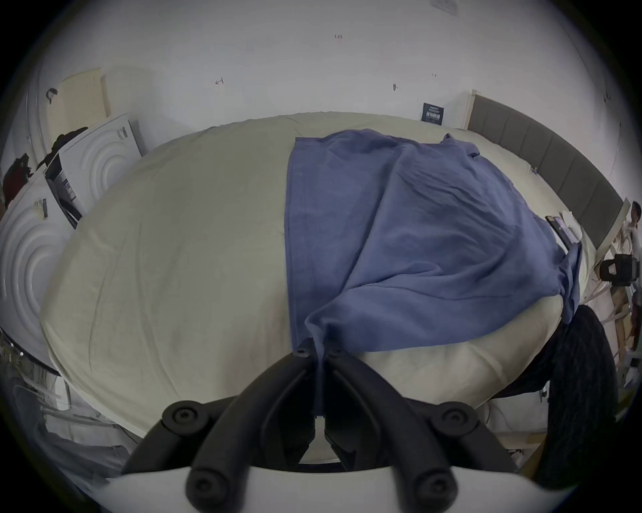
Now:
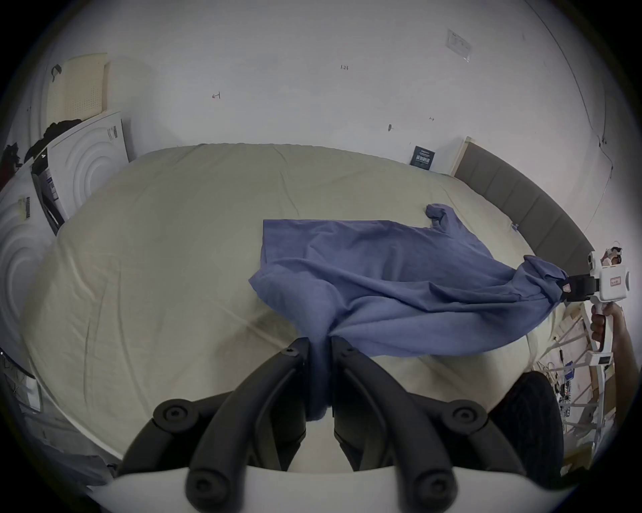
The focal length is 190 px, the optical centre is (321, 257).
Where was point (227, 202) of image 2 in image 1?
[243, 154]
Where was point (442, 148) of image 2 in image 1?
[450, 103]
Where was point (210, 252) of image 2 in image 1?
[229, 188]
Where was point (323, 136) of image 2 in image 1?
[330, 103]
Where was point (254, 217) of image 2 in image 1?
[273, 158]
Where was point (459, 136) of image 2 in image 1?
[465, 90]
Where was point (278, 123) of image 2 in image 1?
[282, 97]
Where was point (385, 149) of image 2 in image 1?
[394, 108]
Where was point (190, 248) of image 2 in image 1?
[208, 190]
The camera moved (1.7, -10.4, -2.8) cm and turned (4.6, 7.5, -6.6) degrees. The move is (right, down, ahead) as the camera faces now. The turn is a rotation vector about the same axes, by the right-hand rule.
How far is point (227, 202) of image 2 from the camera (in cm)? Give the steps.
Match in image 1: (243, 154)
Lens distortion: too large to triangulate
Depth by eye ≈ 40.2 cm
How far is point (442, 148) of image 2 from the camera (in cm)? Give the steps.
Match in image 1: (450, 103)
Lens distortion: too large to triangulate
Depth by eye ≈ 102.5 cm
